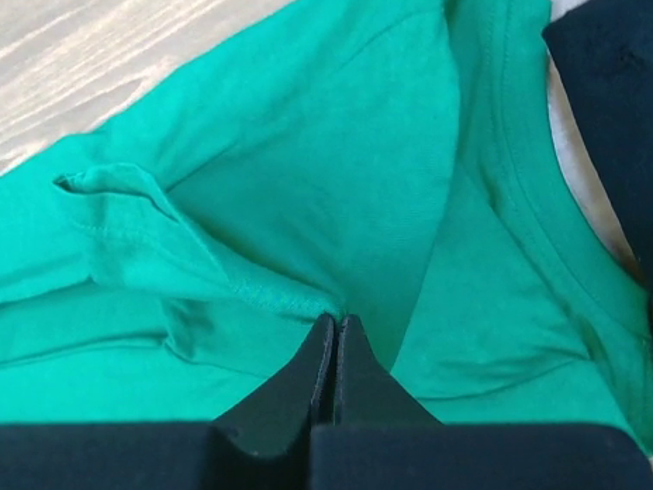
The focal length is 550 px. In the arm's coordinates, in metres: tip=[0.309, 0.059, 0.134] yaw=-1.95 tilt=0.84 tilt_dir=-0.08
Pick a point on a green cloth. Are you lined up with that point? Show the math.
Green cloth: pixel (349, 159)
Going straight down, the gripper lands at: (425, 278)
Offset right in the picture ~ -0.035 m
Offset up in the picture ~ 0.056 m
Picture right, in the arm's axes = (cos(yaw), sin(yaw)) = (cos(-1.95), sin(-1.95)) = (-0.370, -0.929)
Picture up, in the arm's axes = (-sin(yaw), cos(yaw)) = (0.929, -0.370)
Move = offset right * picture right + offset up * picture up = -0.035 * (-0.370, -0.929) + 0.056 * (0.929, -0.370) = (0.065, 0.012) m
Target = tip + move = (0.309, 0.059) + (0.065, 0.012) = (0.374, 0.071) m
Distance to move = sqrt(0.065**2 + 0.012**2) = 0.066 m
Lined up (within 0.02 m)? 0.066 >= 0.02, so no
